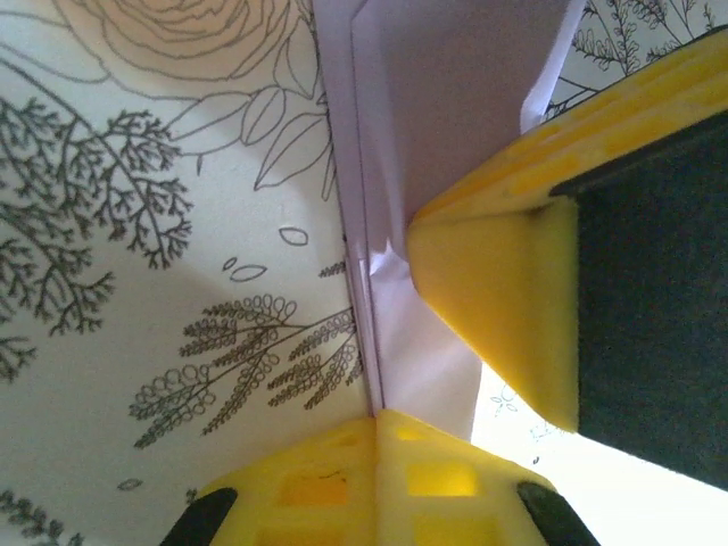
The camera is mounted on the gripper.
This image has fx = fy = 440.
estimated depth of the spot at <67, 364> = 6.5 cm
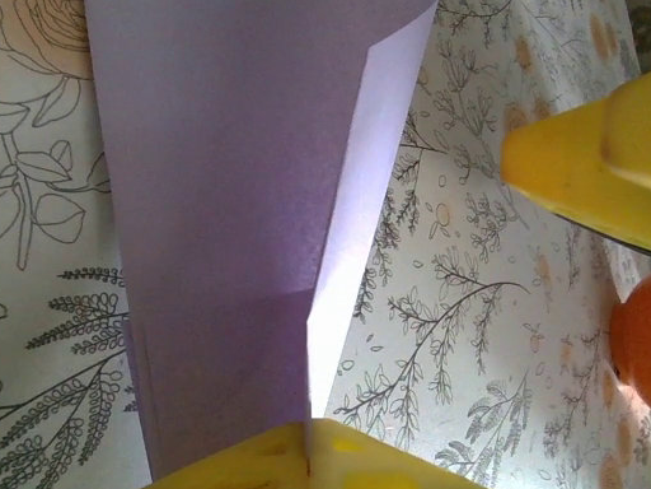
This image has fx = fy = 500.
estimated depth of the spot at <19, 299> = 8.4 cm
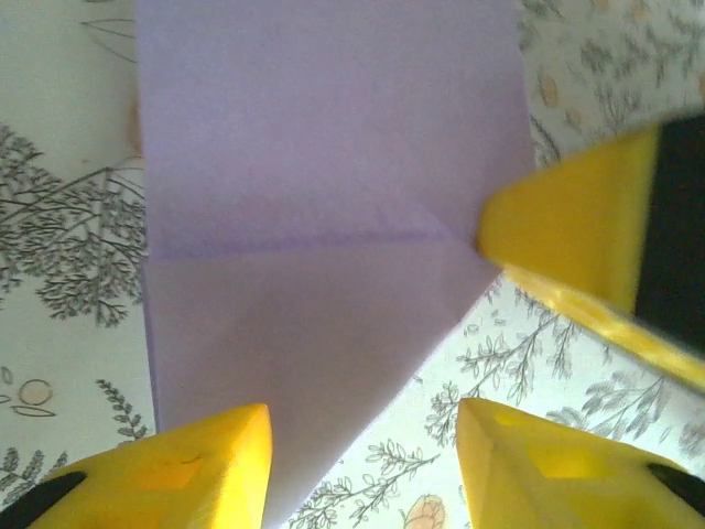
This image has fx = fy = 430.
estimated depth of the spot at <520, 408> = 18.0 cm
